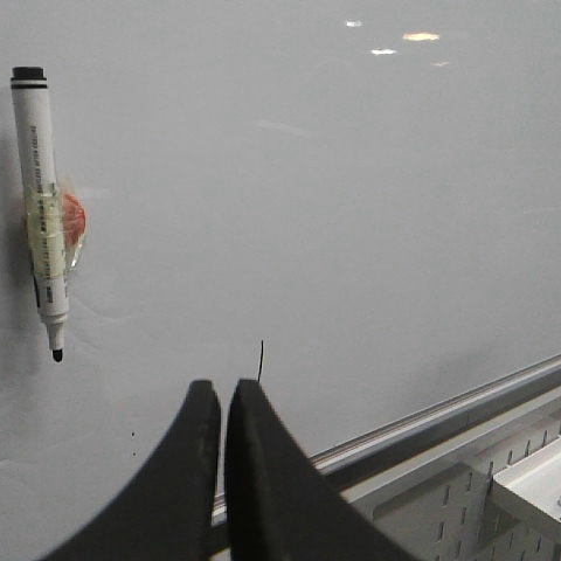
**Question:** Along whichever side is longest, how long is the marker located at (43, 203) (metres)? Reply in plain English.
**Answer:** The object referred to as the marker located at (43, 203) is roughly 0.13 metres long.

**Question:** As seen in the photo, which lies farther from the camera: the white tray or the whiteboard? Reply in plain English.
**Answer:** When the white tray and the whiteboard are compared by camera distance, the farther is the white tray.

